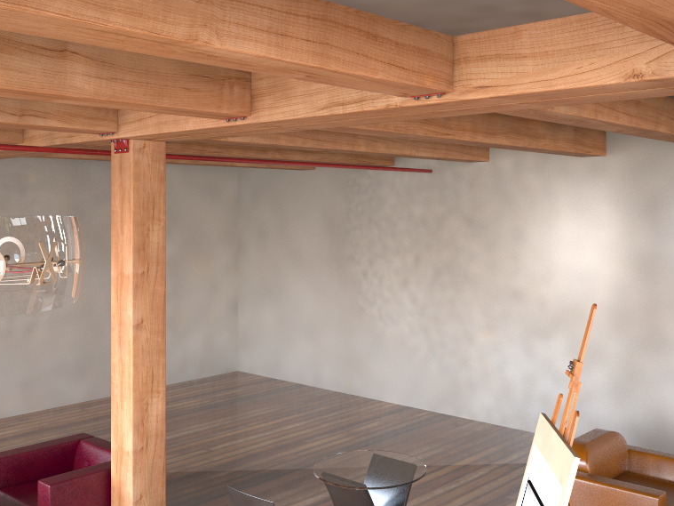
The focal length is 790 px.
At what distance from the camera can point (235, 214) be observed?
1250 centimetres

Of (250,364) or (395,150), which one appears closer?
(395,150)

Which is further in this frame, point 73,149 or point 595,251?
point 595,251

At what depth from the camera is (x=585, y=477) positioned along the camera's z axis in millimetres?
5897

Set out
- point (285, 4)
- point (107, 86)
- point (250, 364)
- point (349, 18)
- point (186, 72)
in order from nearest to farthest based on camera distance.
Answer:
point (285, 4) < point (349, 18) < point (107, 86) < point (186, 72) < point (250, 364)

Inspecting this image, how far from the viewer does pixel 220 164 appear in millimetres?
10063

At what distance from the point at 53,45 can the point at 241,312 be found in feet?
29.5

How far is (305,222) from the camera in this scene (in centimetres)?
1148

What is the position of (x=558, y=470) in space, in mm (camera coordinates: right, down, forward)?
(945, 927, 3390)

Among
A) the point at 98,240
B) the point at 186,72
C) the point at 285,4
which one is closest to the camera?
the point at 285,4

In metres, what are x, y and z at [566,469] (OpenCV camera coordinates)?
(0.95, 0.89, 3.27)

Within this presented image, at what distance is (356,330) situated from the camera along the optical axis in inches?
429

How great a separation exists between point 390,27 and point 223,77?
1490 millimetres

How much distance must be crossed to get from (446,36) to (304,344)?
8387 millimetres

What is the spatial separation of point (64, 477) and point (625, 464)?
4.39 meters

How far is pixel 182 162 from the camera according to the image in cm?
963

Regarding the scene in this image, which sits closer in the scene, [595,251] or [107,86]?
[107,86]

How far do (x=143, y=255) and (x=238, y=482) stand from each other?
2.77 m

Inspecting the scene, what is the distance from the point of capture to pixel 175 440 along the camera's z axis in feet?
29.4

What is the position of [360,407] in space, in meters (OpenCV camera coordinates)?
(0.31, 1.98, 10.29)

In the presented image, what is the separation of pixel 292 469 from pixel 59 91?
16.8ft

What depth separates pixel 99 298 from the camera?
35.6 ft

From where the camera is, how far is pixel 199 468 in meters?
8.02
